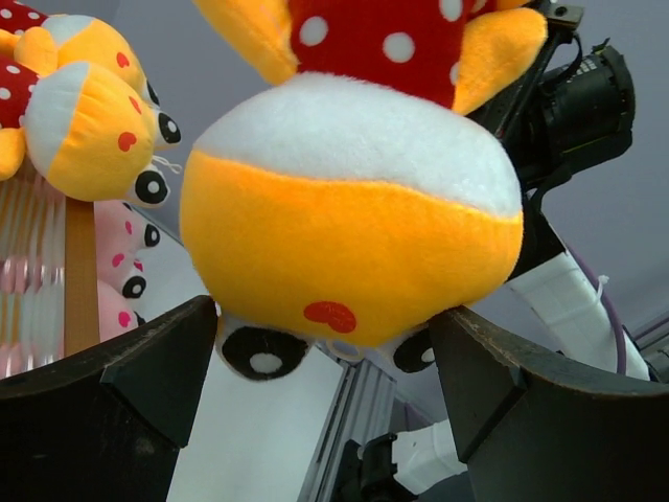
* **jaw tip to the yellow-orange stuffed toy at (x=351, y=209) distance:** 5.7cm
